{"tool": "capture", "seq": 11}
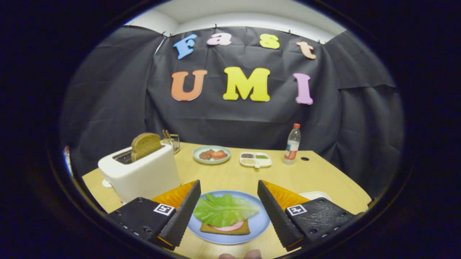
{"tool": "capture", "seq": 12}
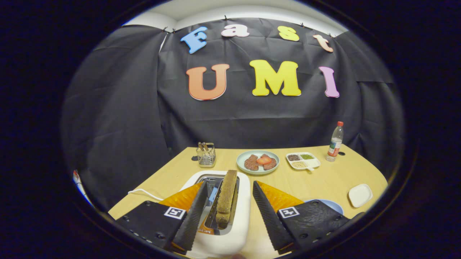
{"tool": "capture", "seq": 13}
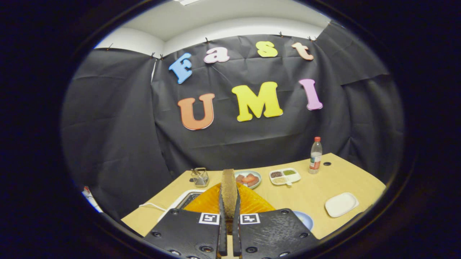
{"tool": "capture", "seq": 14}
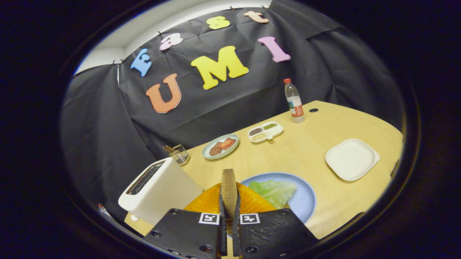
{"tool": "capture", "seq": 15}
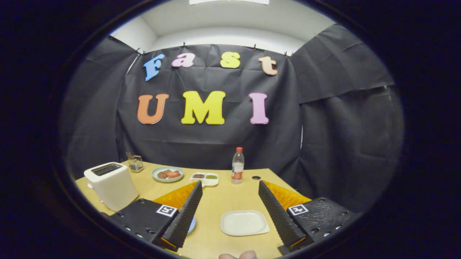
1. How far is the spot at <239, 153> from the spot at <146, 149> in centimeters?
86cm
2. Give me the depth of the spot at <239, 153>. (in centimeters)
60cm
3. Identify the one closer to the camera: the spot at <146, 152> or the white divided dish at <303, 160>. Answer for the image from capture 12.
the white divided dish at <303, 160>
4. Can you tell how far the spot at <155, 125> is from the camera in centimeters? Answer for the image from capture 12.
73cm
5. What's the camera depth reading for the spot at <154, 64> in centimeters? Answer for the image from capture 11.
72cm
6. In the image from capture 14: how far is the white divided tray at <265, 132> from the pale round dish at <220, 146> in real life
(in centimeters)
24cm
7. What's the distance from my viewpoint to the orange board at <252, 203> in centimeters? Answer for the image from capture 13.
9cm
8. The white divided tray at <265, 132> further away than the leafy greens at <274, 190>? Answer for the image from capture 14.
yes
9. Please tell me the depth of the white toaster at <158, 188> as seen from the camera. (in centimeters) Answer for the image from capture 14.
16cm
